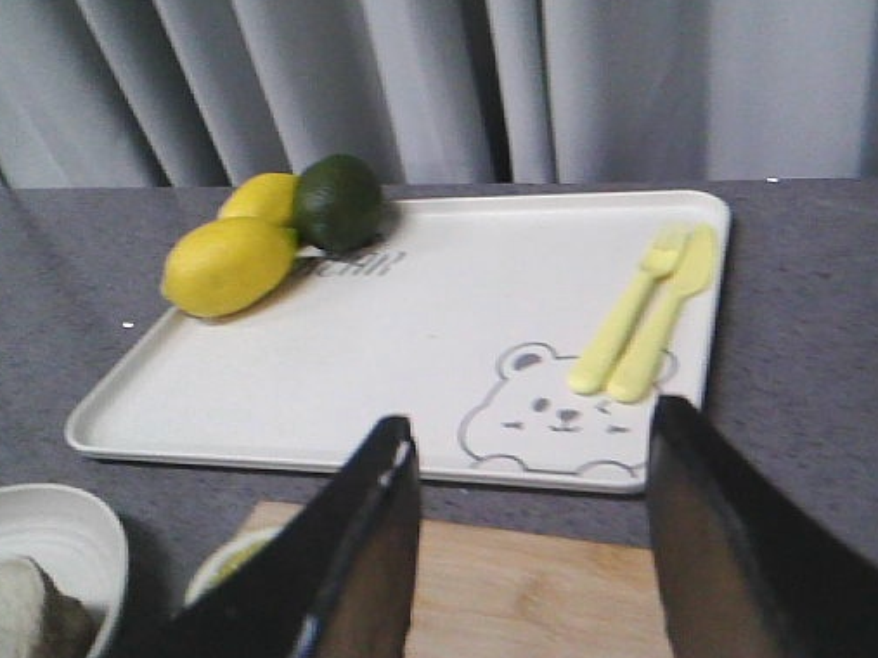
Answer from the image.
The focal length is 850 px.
- the cutting board seen at <546, 594> offset above or below gripper aim (wrist camera): 0.19 m down
- distance from fingertips to the tray seen at <425, 328>: 0.43 m
- end effector approach offset of the cutting board seen at <546, 594>: 0.18 m
